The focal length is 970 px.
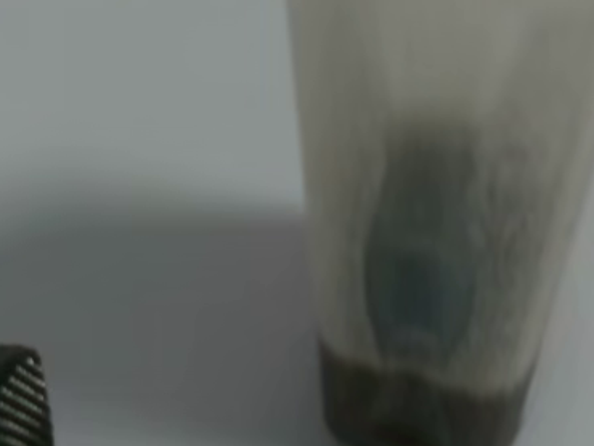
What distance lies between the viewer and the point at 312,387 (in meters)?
0.210

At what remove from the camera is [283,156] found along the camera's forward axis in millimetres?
255

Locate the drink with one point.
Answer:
(418, 416)

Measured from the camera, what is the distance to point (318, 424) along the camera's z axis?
0.204m

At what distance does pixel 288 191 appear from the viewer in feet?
0.808

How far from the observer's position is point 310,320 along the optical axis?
0.725ft

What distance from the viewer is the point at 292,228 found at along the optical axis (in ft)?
0.781

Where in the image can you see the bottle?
[466,124]
